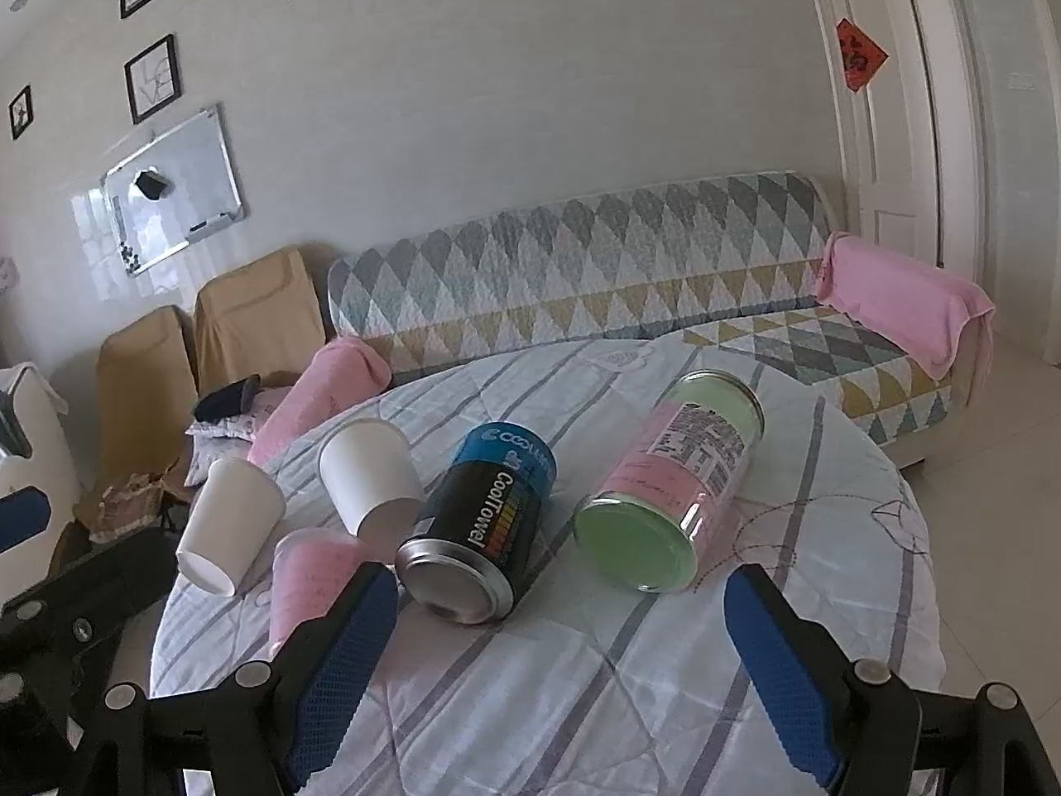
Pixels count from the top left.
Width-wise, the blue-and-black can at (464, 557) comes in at 59 millimetres.
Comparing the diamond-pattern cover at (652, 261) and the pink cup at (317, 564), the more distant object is the diamond-pattern cover.
